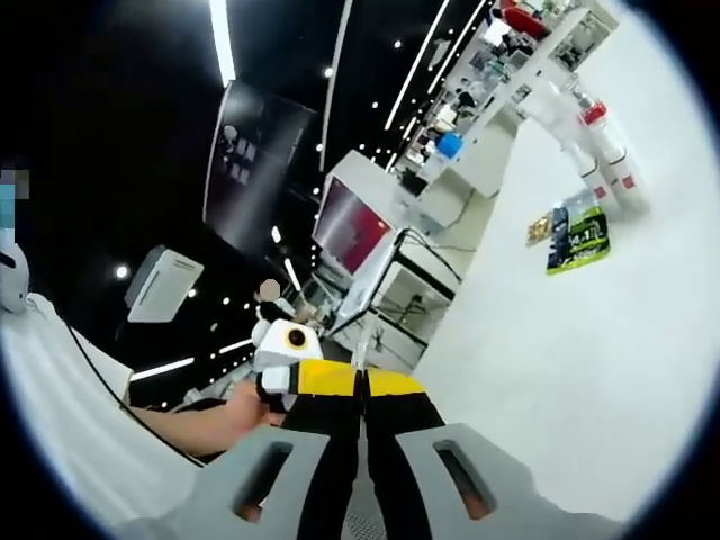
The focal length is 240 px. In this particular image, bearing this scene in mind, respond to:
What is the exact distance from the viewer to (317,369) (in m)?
0.16

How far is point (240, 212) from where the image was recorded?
75.4 centimetres

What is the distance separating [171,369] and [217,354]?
4.949 ft

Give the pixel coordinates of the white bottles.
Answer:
(612, 153)

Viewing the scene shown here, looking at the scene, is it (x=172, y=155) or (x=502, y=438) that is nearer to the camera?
(x=502, y=438)

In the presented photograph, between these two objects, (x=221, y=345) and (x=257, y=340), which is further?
(x=221, y=345)

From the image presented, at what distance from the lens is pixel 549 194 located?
1.177 feet

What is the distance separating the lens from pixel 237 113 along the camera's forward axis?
21.13 inches

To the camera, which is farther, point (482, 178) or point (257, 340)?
point (482, 178)

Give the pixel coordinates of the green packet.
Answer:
(579, 239)

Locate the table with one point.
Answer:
(563,384)

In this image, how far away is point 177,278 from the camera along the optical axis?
209.0 cm

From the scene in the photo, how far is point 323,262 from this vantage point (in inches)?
219.27

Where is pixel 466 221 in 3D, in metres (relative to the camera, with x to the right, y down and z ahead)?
(1.504, -0.652, 3.176)

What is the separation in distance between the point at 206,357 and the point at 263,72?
5.55 metres

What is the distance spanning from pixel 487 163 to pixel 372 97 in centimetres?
281.6

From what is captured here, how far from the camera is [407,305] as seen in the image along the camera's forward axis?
244.5 cm

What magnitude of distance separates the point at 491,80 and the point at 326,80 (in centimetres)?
364.5

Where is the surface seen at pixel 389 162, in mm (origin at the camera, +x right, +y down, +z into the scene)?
(657, -2473, 5291)

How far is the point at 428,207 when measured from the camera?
3642 millimetres
